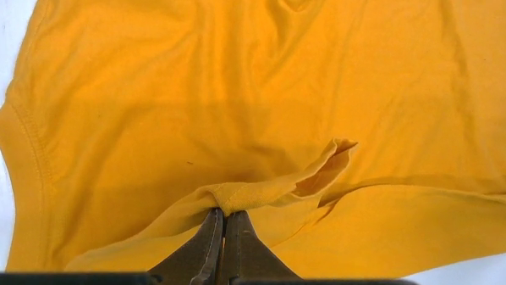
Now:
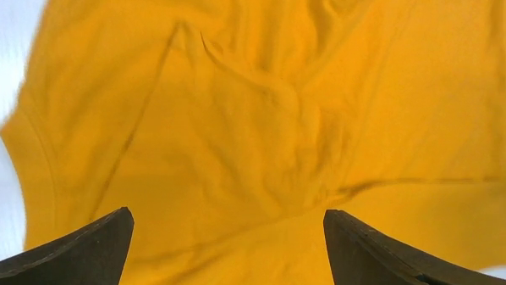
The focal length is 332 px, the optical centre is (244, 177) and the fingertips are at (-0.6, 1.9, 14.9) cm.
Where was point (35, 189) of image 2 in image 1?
[23, 173]
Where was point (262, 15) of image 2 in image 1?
[225, 16]
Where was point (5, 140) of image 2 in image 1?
out of view
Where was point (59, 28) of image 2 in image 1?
[43, 34]
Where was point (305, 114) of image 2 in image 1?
[276, 103]
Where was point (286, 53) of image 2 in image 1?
[250, 46]
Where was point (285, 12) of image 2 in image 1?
[246, 12]
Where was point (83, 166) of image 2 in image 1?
[67, 156]
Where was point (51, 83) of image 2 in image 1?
[35, 80]
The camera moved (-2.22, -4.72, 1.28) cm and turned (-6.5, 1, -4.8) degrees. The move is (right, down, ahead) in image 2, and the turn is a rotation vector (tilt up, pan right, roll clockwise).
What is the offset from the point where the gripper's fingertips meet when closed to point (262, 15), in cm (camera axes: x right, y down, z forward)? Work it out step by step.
Same point in image 1: (225, 16)
Lens distortion: small
Corrected for the turn = (225, 16) rotated by (6.5, -1, 4.8) degrees = (234, -35)
Disparity in y = -35 - 15 = -50 px
Pixels from centre = -35 - 177 = -212 px
Depth = (focal length * move down - pixels from centre * move ahead) / disparity = (332 * (-4.72) - (-212) * 1.28) / (-50) = (-1567.04 - (-271.36)) / (-50) = -1295.68 / (-50) = 25.9 cm
Right of the camera = (x - centre x) * depth / focal length = (262 - 244) * 25.9 / 332 = 1.4 cm
Down from the camera = (y - centre y) * depth / focal length = (15 - 177) * 25.9 / 332 = -12.6 cm
Offset = (right, down, depth) - fingertips = (1.4, -12.6, 25.9) - (-0.6, 1.9, 14.9) = (2.0, -14.5, 11.0) cm
Would closing now pinch that exact spot? no
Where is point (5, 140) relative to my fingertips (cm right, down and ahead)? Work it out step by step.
Same point in image 1: out of view, so can't triangulate
Estimated depth: about 21.1 cm
Right of the camera: about -15.4 cm
Down from the camera: about -2.4 cm
Offset = (right, down, depth) - fingertips = (-15.4, -2.4, 21.1) - (-0.6, 1.9, 14.9) = (-14.8, -4.3, 6.2) cm
Would closing now pinch that exact spot? no
